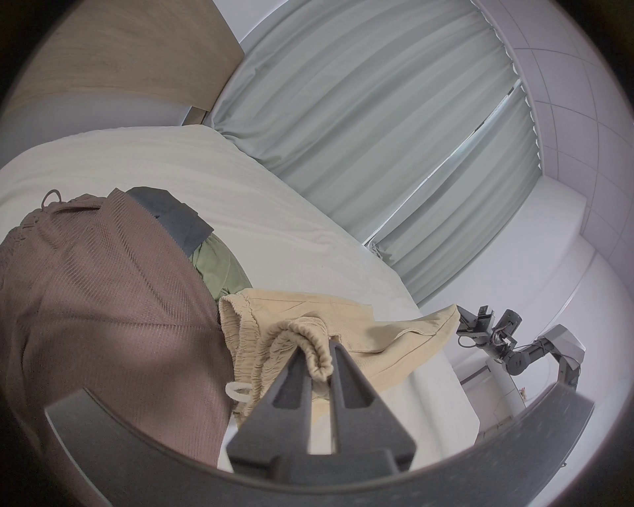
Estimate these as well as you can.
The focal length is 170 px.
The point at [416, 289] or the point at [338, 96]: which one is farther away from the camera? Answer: point at [416, 289]
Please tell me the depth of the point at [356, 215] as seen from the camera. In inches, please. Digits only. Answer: 49.8
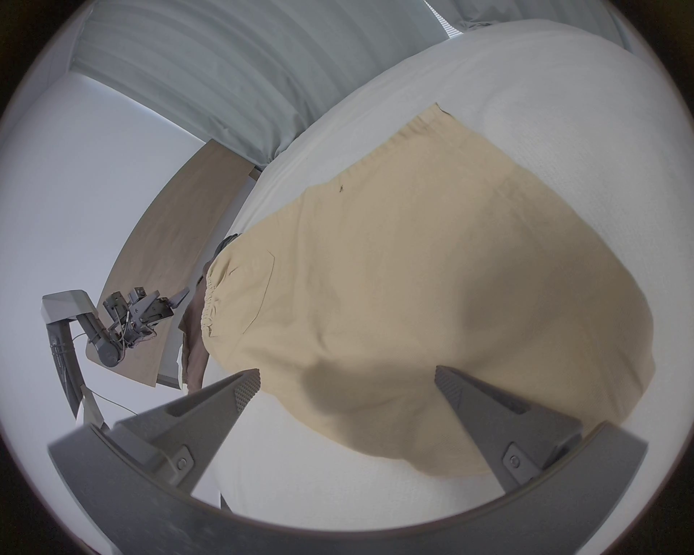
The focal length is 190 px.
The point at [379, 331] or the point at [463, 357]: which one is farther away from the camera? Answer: point at [379, 331]
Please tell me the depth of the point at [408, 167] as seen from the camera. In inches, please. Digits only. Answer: 6.0
